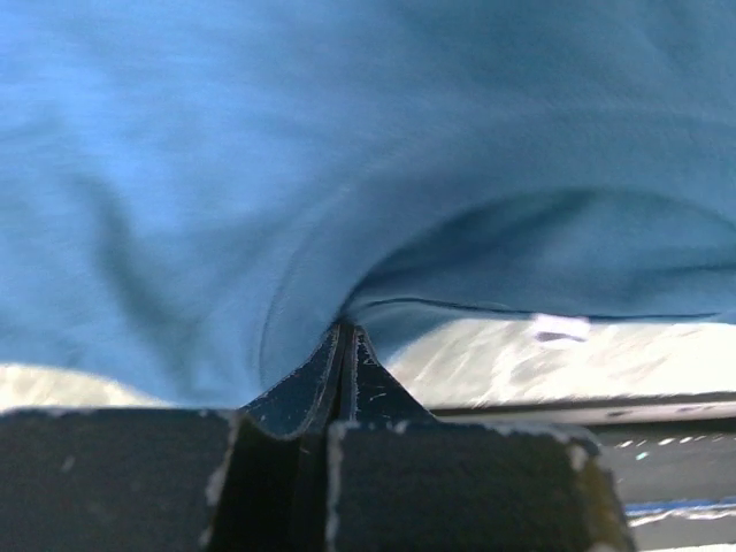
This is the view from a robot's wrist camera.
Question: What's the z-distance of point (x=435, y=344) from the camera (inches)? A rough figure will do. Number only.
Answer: 7

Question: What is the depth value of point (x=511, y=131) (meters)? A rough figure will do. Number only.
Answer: 0.12

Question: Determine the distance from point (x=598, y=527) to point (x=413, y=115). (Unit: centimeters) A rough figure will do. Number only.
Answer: 11

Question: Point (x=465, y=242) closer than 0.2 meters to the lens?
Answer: Yes.

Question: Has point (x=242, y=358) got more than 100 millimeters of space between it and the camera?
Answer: Yes.

